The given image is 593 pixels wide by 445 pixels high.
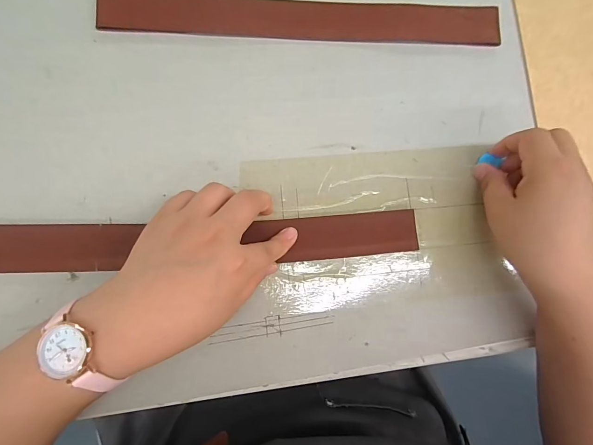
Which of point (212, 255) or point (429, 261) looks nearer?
point (212, 255)

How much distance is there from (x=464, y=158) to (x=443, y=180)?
0.03 m

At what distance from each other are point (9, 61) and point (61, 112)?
0.185ft

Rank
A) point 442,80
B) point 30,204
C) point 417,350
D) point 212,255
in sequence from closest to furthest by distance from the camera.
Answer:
point 212,255 < point 30,204 < point 417,350 < point 442,80

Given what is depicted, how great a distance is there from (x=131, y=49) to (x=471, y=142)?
31.0cm

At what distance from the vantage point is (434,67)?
33.0 centimetres

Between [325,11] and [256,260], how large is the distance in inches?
9.42

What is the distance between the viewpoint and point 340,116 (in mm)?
307

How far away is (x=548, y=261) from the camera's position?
0.814ft

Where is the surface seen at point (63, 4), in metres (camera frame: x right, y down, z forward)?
(-0.192, -0.178, 0.273)

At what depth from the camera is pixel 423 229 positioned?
0.997 ft

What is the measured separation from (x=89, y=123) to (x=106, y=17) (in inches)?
3.56

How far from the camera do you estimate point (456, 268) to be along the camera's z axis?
0.31 metres

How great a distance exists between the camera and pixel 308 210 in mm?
286

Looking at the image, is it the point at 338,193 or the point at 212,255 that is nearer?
the point at 212,255

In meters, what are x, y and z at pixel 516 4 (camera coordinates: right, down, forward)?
(0.213, -0.211, 0.355)

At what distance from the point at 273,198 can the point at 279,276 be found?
6.5 cm

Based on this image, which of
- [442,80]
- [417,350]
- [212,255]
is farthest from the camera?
[442,80]

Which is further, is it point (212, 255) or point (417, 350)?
point (417, 350)

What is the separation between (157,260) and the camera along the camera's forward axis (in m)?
0.20

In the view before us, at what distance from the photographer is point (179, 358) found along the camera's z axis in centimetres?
24.7

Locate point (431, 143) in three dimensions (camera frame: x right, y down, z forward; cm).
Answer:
(12.1, -7.0, 31.7)

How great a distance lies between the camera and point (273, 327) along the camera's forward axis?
26.5cm
